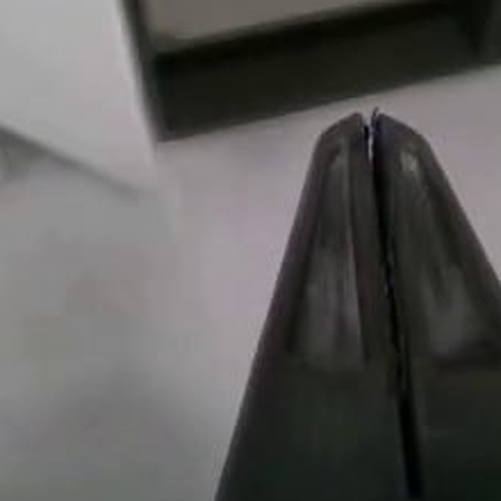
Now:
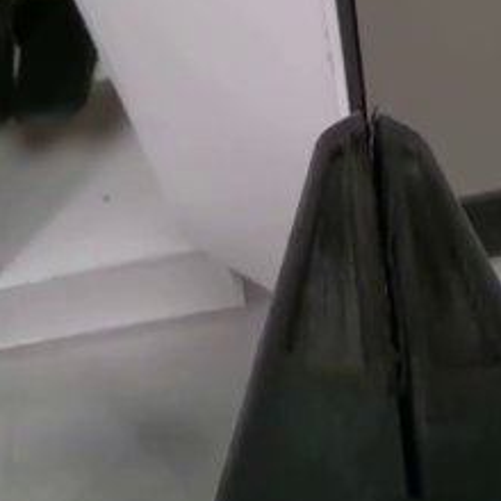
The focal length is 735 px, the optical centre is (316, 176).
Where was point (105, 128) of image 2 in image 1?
out of view
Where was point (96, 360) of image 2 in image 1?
out of view
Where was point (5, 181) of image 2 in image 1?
out of view
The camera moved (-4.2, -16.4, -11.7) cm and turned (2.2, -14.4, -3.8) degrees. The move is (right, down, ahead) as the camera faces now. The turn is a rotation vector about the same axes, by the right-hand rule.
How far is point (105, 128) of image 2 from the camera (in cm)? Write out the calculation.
Same point in image 1: out of view, so can't triangulate
Depth ≈ 107.8 cm
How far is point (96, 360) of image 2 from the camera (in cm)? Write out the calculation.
Same point in image 1: out of view, so can't triangulate
Depth ≈ 104.2 cm
